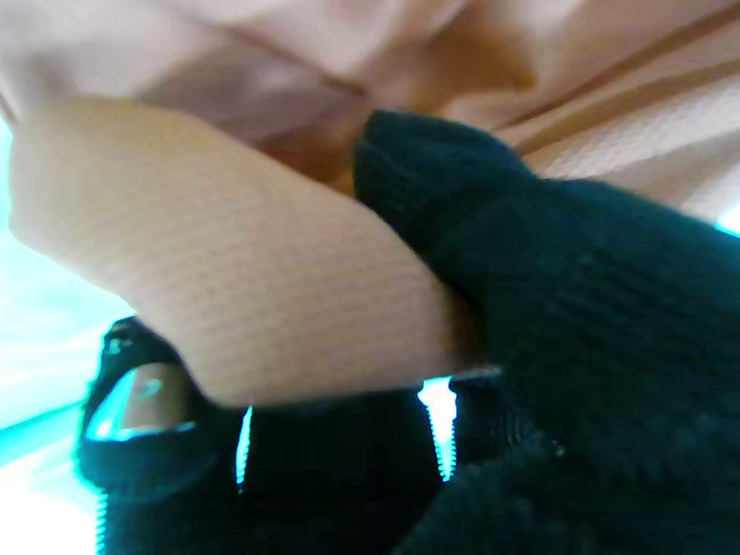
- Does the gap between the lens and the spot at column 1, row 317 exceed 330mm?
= No
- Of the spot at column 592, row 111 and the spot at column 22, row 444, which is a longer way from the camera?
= spot at column 22, row 444
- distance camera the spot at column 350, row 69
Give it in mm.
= 112
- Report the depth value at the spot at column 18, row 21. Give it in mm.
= 69
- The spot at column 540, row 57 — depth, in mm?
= 123
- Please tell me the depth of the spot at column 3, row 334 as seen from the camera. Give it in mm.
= 202
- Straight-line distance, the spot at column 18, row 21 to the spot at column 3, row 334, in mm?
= 192
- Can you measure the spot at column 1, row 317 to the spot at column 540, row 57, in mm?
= 228
